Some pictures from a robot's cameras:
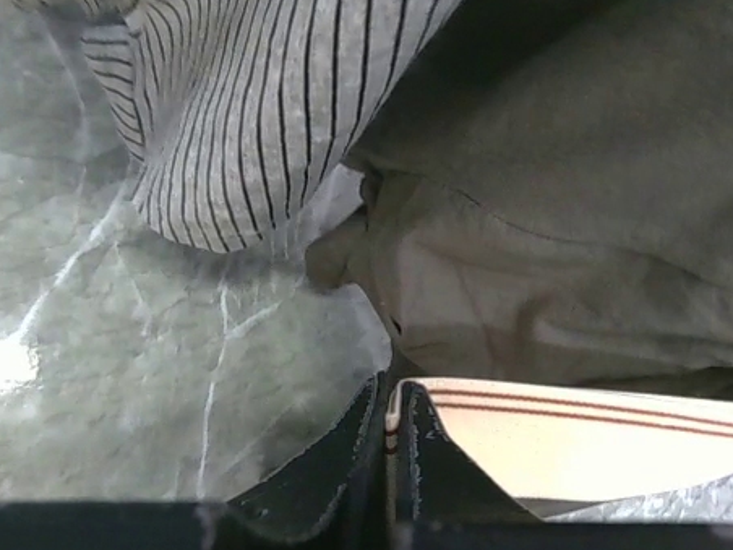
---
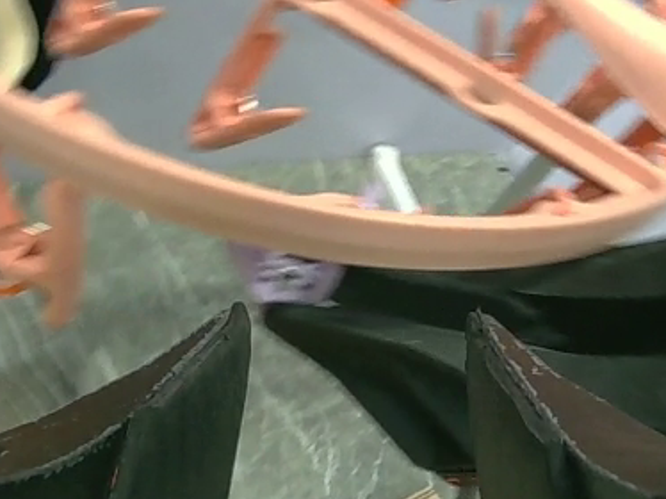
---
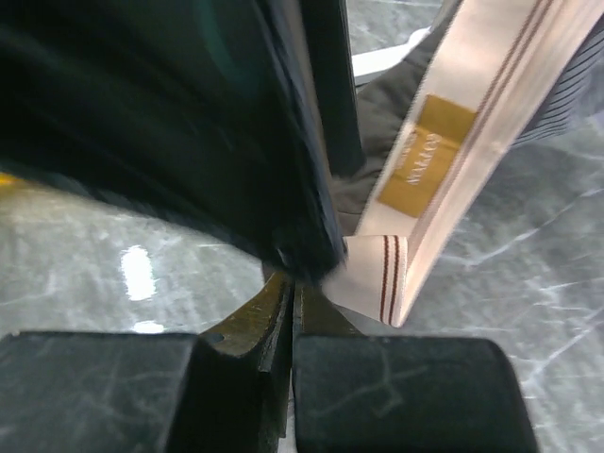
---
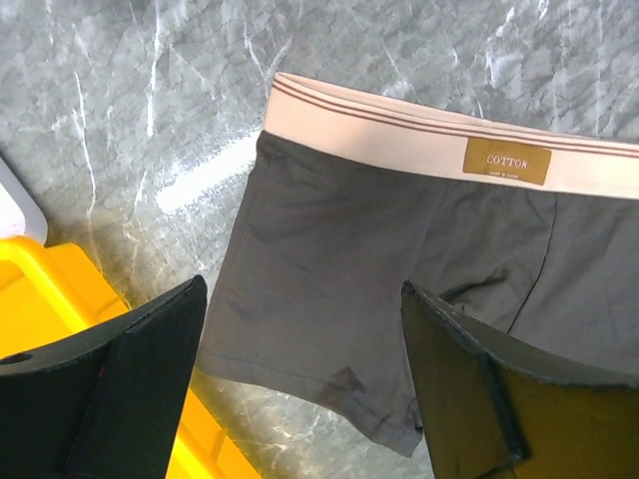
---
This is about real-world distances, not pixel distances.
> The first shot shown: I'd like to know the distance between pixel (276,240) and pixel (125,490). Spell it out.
thirteen centimetres
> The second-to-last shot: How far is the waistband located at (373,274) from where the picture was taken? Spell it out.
thirteen centimetres
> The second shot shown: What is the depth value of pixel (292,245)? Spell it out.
sixteen centimetres
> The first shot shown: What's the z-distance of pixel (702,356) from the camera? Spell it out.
fourteen centimetres
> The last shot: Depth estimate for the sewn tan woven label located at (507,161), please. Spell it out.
twenty-six centimetres
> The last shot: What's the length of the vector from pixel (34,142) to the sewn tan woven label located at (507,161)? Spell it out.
thirty-one centimetres
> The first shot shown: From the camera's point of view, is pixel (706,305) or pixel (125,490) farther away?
pixel (125,490)
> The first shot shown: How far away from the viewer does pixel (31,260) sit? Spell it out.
twenty-seven centimetres
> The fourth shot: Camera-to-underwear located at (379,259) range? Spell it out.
twenty-seven centimetres
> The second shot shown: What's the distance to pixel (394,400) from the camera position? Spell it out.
twenty-one centimetres
